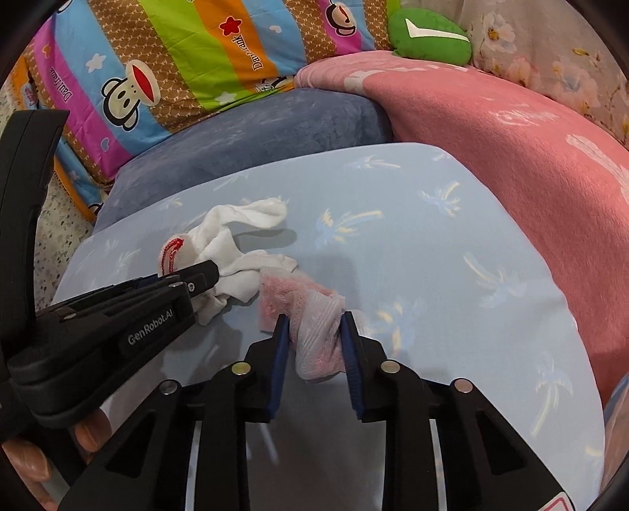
Give me the depth of the surface at (273, 383). Answer in a sentence. -> The depth is 7.5 cm.
How far into the scene is the surface at (277, 429), counting from the camera? Answer in a sentence. -> It's roughly 10.4 cm from the lens.
Check which of the surface at (396, 368) and the surface at (518, 184) is farther from the camera. Tell me briefly. -> Probably the surface at (518, 184).
Calculate the distance from the surface at (310, 324) to the surface at (396, 368). Answer in a sentence. -> I'd say 5.0 cm.
What's the distance to the surface at (310, 324) from the camera position? Answer in a sentence. -> The camera is 11.5 cm from the surface at (310, 324).
Of the surface at (202, 170) and the surface at (321, 410), is the latter farther from the camera? -> no
Based on this photo, what's the distance between the surface at (277, 429) and the surface at (518, 184)? Tell me briefly. -> Straight line: 36.9 cm.
